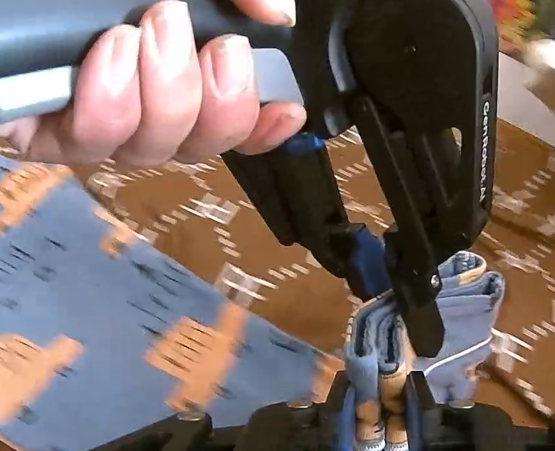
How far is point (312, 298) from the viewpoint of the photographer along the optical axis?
0.326 metres

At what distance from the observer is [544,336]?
271mm

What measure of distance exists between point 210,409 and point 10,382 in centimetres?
10.5

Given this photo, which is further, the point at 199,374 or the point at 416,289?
the point at 199,374

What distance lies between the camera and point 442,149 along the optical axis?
13.8 centimetres

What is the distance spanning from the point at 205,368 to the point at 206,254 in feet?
0.312

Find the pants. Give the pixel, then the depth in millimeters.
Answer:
[44, 312], 263 millimeters

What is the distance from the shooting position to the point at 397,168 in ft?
0.469

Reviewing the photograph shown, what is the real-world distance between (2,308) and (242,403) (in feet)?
0.496

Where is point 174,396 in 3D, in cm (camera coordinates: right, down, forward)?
(-5.5, 8.4, 23.5)

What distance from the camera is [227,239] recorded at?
347 mm

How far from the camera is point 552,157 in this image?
1.362ft

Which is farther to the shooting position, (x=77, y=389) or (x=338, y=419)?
(x=77, y=389)

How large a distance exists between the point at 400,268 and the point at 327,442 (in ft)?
0.259

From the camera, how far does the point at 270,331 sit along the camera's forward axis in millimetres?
297

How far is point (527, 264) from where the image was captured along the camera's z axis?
1.085ft

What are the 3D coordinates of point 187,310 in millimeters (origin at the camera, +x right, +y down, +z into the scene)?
(-56, 50, 295)

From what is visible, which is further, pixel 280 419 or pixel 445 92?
pixel 445 92
